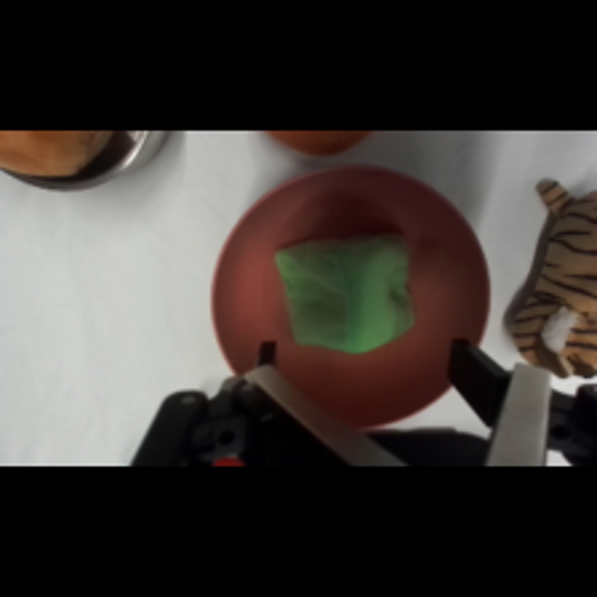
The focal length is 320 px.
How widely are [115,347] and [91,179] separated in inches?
5.83

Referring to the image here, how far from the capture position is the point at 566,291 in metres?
0.219

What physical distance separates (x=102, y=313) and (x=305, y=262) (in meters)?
0.187

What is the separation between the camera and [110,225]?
255mm

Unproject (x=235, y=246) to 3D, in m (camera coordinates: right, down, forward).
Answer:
(-0.040, -0.035, 0.203)

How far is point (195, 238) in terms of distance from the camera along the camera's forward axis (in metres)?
0.255

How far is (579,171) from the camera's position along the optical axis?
0.231m

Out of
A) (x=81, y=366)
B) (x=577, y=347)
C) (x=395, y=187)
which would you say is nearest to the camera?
(x=395, y=187)

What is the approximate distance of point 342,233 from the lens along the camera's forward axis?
241 mm

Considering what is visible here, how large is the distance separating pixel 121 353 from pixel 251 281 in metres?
0.147

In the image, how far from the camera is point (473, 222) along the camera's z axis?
244mm

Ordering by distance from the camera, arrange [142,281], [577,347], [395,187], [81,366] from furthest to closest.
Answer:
[81,366] > [142,281] > [577,347] > [395,187]

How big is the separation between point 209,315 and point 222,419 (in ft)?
0.600

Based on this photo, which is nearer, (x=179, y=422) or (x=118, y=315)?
(x=179, y=422)

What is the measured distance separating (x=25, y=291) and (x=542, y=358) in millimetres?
409

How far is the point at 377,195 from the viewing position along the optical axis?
21.2 centimetres

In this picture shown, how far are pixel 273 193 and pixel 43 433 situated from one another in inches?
12.91

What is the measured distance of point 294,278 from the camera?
0.713 feet

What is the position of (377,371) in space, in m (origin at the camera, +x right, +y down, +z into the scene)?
(0.061, 0.054, 0.253)

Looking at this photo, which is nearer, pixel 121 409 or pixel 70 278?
pixel 70 278

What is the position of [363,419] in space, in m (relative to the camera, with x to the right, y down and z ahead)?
(0.046, 0.084, 0.229)

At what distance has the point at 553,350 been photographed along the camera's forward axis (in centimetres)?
21.9

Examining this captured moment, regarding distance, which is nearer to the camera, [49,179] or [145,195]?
[49,179]
